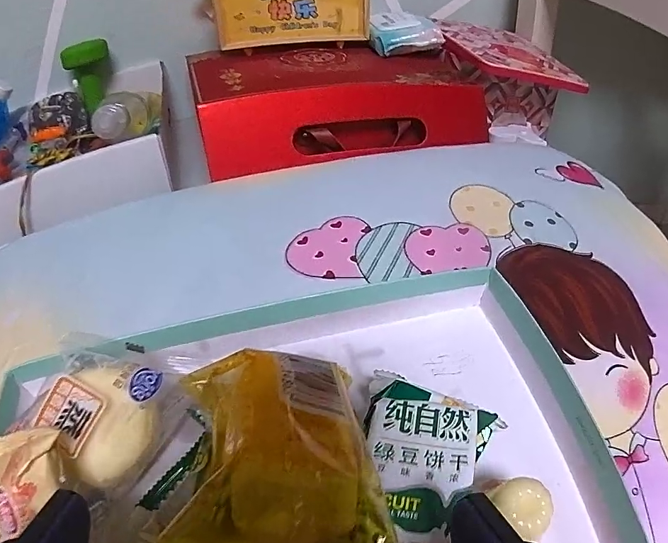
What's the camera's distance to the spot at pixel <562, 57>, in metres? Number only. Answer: 0.773
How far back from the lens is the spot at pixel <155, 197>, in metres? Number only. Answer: 0.362
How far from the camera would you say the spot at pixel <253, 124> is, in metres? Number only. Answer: 0.423
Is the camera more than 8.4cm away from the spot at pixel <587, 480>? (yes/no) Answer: Yes
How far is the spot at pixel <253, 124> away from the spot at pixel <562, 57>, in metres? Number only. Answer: 0.753
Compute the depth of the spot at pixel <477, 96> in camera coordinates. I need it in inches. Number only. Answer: 18.9
